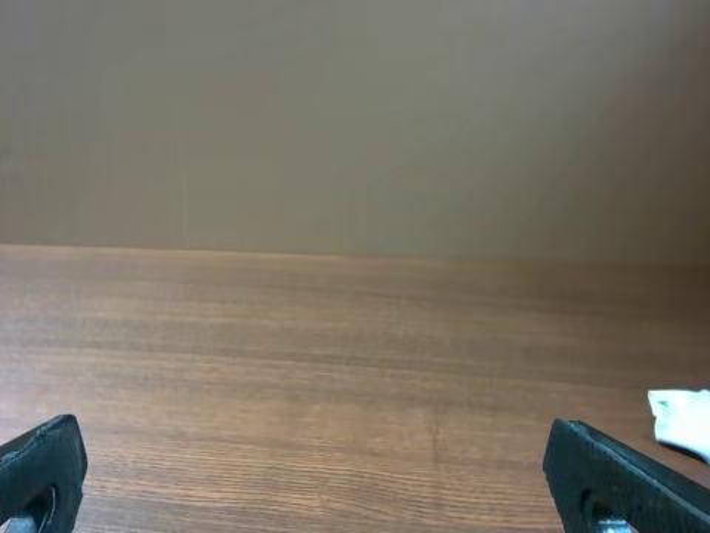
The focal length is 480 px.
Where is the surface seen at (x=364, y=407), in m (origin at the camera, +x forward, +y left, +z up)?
(0.374, -0.007, -0.110)

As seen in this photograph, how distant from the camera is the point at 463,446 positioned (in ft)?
1.123

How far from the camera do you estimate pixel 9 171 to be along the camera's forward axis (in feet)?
1.920

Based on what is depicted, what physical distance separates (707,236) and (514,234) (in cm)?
23.9

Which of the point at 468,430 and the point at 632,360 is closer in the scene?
the point at 468,430

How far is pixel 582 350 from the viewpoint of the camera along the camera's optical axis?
456 mm

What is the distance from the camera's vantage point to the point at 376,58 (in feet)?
1.722

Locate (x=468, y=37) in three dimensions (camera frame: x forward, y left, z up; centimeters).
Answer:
(51.5, -12.0, 24.3)

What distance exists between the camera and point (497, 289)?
1.827ft

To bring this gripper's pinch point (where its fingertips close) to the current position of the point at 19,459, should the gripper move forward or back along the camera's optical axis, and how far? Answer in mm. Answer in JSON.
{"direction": "back", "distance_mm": 23}

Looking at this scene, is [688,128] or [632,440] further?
[688,128]

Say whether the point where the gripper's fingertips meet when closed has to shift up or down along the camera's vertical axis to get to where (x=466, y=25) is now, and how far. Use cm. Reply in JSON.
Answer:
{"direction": "up", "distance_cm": 28.8}

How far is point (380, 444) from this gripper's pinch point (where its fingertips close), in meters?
0.264

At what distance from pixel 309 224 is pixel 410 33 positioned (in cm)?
25.0

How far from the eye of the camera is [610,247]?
0.631 metres

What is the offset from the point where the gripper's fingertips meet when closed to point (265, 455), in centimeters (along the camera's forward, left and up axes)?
(23.2, 5.6, -9.5)

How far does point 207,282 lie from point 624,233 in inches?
20.44

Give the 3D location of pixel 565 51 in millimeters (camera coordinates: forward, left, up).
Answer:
(521, -224, 230)

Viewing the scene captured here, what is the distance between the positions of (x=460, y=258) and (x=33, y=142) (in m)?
0.557

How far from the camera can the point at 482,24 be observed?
509mm

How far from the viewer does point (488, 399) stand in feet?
1.276

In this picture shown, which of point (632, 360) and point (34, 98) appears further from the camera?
point (34, 98)

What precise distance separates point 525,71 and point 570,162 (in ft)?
0.397

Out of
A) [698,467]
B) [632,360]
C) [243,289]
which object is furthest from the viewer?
[243,289]

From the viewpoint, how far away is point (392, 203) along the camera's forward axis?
604mm

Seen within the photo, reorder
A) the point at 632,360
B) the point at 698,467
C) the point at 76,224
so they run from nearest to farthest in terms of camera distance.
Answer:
1. the point at 698,467
2. the point at 632,360
3. the point at 76,224

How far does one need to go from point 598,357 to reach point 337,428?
0.828ft
